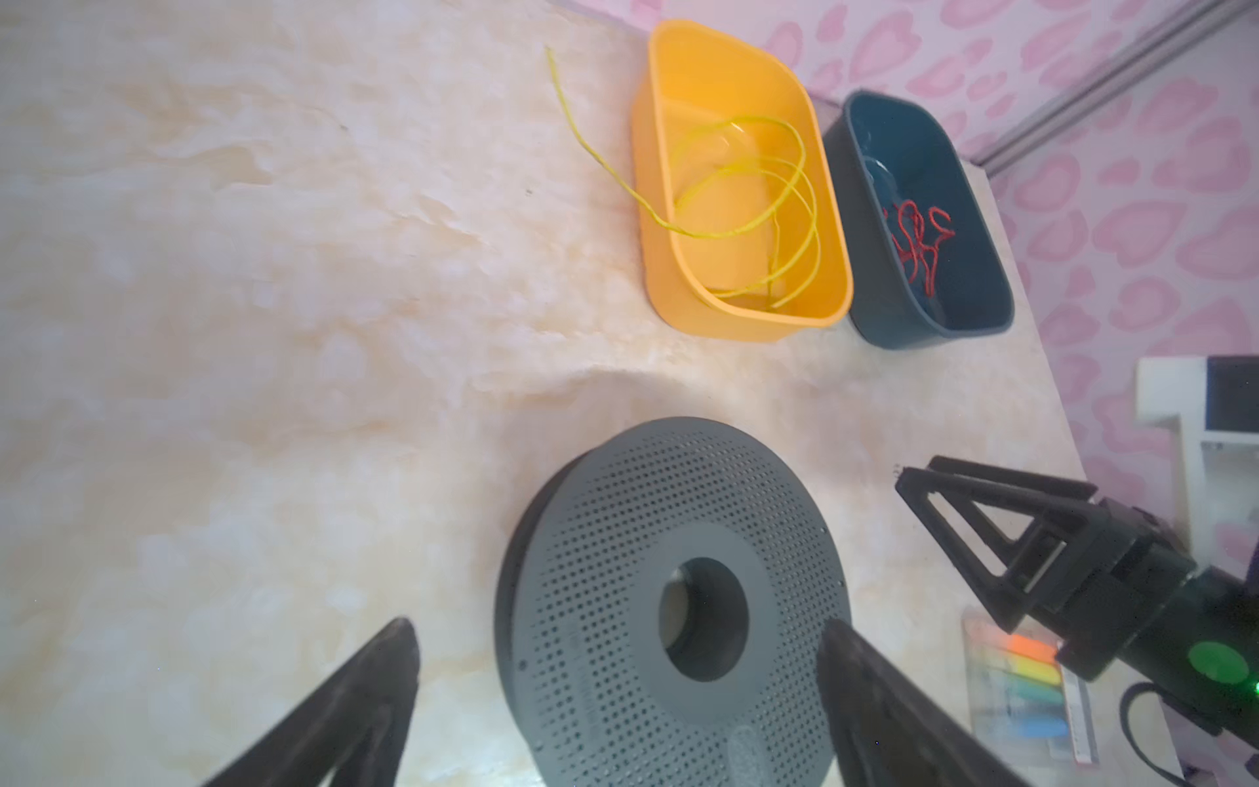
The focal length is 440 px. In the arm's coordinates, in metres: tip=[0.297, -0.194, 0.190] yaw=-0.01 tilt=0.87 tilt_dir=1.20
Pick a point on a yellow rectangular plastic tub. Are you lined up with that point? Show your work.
Yellow rectangular plastic tub: at (710, 80)
Where the gripper would land if it went straight down: (505, 600)
Gap right in the image ≈ 0.155 m
Gap up in the image ≈ 0.394 m
Image right, in the arm's axes = (cos(yaw), sin(yaw)) = (cos(-0.01), sin(-0.01)) = (1.000, -0.010)
Image up, in the arm's axes = (-sin(yaw), cos(yaw)) = (0.010, 1.000)
Move = gap right * image right + gap up * image up = 0.155 * (1.000, -0.010) + 0.394 * (0.010, 1.000) = (0.159, 0.392) m
New position = tip + move = (0.297, -0.194) + (0.159, 0.392) = (0.456, 0.198) m
Length of the move = sqrt(0.159^2 + 0.392^2) = 0.423 m
Lined up (within 0.02 m)? 0.423 >= 0.02, so no
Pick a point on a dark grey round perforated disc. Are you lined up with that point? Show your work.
Dark grey round perforated disc: at (653, 692)
Where the gripper would land if it went straight down: (505, 600)
Gap right in the image ≈ 0.070 m
Gap up in the image ≈ -0.040 m
Image right, in the arm's axes = (cos(yaw), sin(yaw)) = (cos(-0.01), sin(-0.01)) = (1.000, -0.010)
Image up, in the arm's axes = (-sin(yaw), cos(yaw)) = (0.010, 1.000)
Move = gap right * image right + gap up * image up = 0.070 * (1.000, -0.010) + (-0.040) * (0.010, 1.000) = (0.070, -0.041) m
New position = tip + move = (0.297, -0.194) + (0.070, -0.041) = (0.367, -0.235) m
Length of the move = sqrt(0.070^2 + (-0.041)^2) = 0.081 m
Lined up (within 0.02 m)? 0.081 >= 0.02, so no
